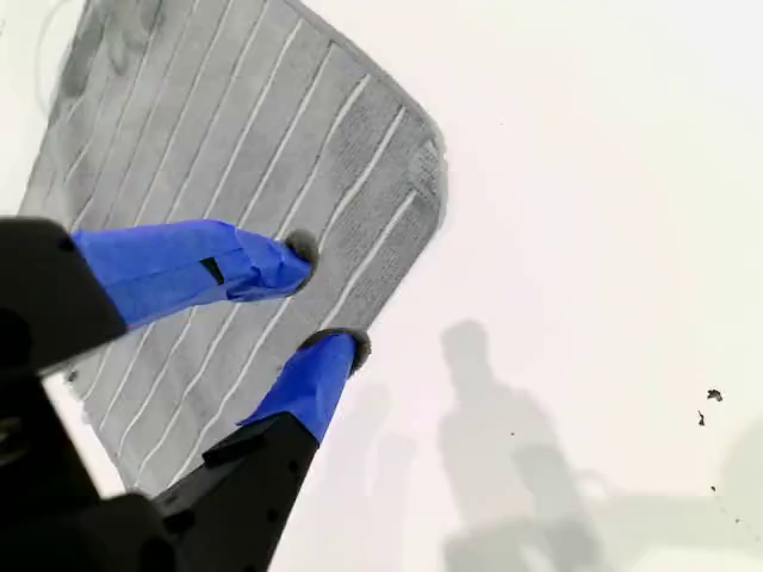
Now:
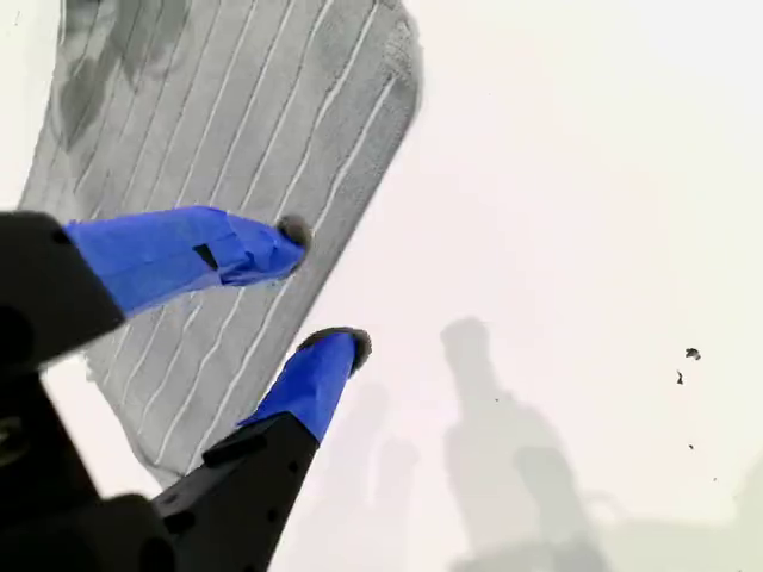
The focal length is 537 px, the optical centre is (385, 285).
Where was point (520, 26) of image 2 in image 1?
[526, 63]
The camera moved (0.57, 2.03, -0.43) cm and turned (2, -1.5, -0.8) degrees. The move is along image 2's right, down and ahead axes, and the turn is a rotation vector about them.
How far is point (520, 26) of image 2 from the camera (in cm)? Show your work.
In image 1: (526, 63)
Lens distortion: small
Without the rotation = (526, 63) rotated by (-2, 1.5, 0.8) degrees = (542, 85)
Parallax in y = 85 - 26 = 59 px
Pixels from centre = 85 - 285 = -200 px
Depth = (focal length * move down - pixels from centre * move ahead) / parallax = (537 * 2.03 - (-200) * (-0.43)) / 59 = (1090.11 - 86) / 59 = 1004.11 / 59 = 17.0 cm
